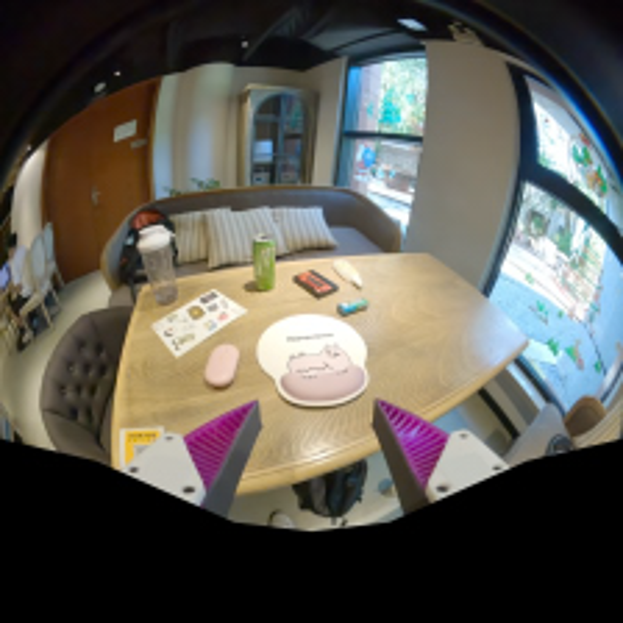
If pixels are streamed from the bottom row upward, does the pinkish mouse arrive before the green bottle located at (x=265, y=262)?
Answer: yes
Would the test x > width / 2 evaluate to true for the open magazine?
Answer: no
